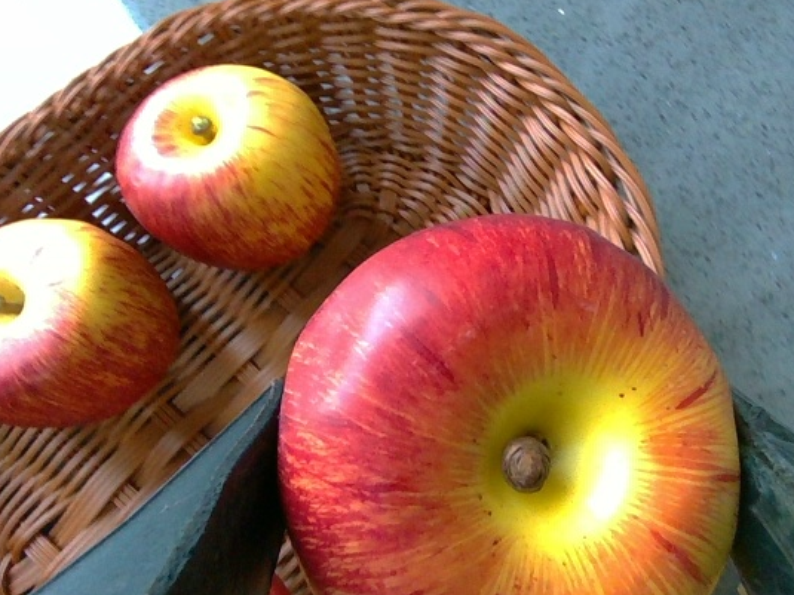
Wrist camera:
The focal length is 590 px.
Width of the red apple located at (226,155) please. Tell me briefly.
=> Roughly 3.0 inches.
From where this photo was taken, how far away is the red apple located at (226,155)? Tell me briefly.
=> Depth: 7.5 inches.
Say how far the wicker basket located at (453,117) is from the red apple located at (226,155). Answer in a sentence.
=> My estimate is 4.0 inches.
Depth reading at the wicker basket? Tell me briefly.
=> Close to 10.0 inches.
